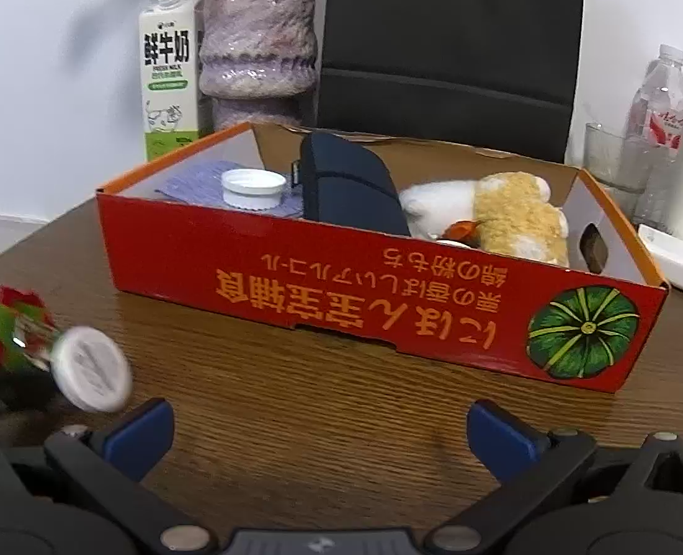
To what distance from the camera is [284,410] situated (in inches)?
8.20

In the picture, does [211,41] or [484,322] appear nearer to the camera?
[484,322]

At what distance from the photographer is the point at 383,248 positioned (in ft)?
0.706

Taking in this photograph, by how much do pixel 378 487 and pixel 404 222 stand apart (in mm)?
164

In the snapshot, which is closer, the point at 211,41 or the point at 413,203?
the point at 413,203

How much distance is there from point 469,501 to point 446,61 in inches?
15.29

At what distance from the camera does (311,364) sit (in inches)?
9.36

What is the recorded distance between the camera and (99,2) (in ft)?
1.798

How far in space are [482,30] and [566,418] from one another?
355 mm

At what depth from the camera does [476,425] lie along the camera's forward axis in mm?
123

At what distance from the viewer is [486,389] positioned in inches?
8.86

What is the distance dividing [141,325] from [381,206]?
0.161 metres

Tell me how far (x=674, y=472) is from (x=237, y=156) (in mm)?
413

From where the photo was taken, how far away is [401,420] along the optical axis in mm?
207

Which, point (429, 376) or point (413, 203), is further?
point (413, 203)

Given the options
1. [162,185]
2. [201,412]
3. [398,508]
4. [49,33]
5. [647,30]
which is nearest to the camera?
[398,508]

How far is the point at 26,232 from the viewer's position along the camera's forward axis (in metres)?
0.796

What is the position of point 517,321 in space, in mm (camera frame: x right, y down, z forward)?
(87, 21, 216)

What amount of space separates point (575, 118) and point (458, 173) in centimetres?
21.9

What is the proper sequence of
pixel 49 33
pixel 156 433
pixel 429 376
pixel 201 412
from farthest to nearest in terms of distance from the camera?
pixel 49 33 → pixel 429 376 → pixel 201 412 → pixel 156 433

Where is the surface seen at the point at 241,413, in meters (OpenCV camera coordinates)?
(-0.046, 0.063, 0.204)

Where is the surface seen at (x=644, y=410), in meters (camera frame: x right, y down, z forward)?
(0.172, 0.073, 0.212)

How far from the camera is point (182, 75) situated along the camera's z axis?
0.482 m
